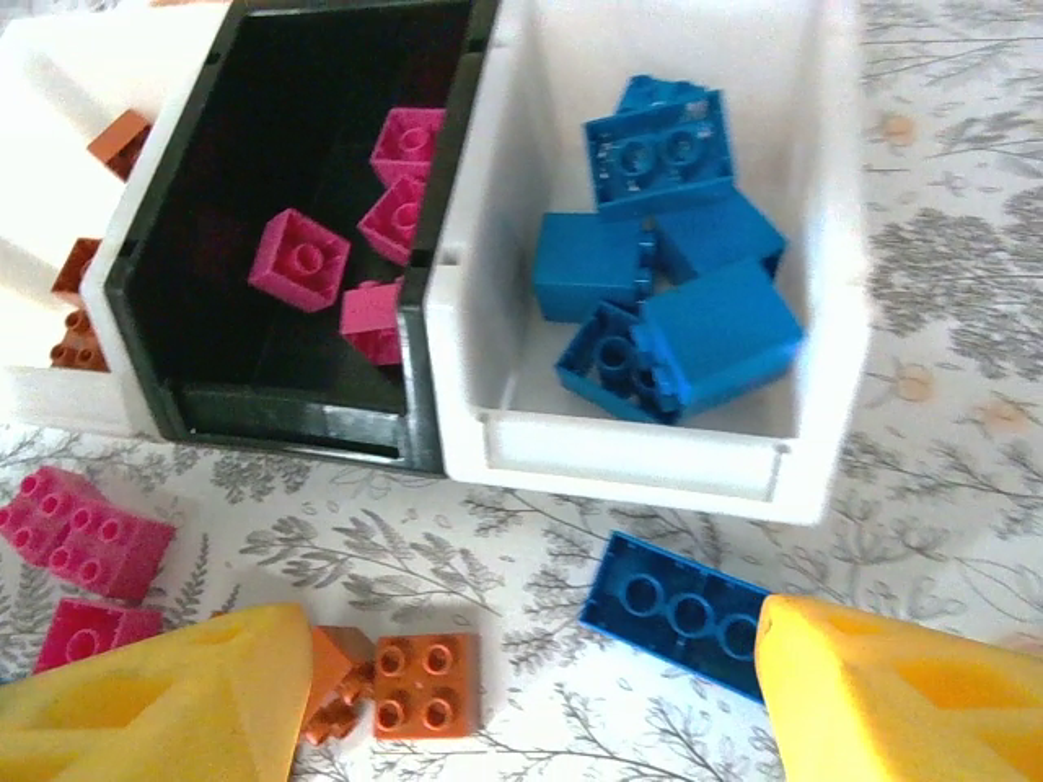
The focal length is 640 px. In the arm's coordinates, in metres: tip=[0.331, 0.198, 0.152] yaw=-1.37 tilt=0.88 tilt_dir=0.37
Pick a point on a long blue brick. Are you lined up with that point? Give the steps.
Long blue brick: at (677, 616)
Spot straight below the gripper: (616, 656)
Error right in the picture ~ 0.022 m
Error up in the picture ~ 0.011 m
Picture right, in the arm's axes = (cos(yaw), sin(yaw)) = (cos(-1.37), sin(-1.37)) = (0.199, -0.980)
Picture up, in the arm's axes = (-sin(yaw), cos(yaw)) = (0.980, 0.199)
Move = error right * picture right + error up * picture up = 0.022 * (0.199, -0.980) + 0.011 * (0.980, 0.199) = (0.015, -0.019) m
Goal = tip + move = (0.331, 0.198) + (0.015, -0.019) = (0.346, 0.179) m
Distance to move = sqrt(0.015**2 + (-0.019)**2) = 0.024 m
Lined up (within 0.02 m)? 0.024 >= 0.02, so no
